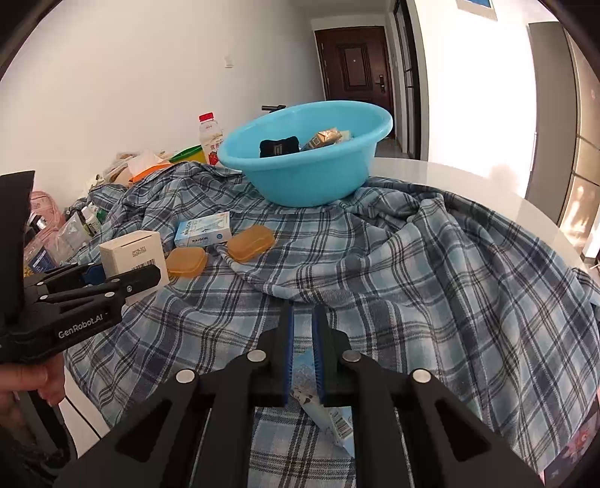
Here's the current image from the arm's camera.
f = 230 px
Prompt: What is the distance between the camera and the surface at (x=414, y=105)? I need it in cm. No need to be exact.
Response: 192

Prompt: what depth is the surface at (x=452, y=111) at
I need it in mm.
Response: 1075

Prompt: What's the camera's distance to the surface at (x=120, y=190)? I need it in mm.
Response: 476

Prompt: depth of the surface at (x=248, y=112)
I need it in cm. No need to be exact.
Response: 144

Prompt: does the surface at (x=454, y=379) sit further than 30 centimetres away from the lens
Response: No.

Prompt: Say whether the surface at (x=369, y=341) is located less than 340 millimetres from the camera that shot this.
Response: Yes.

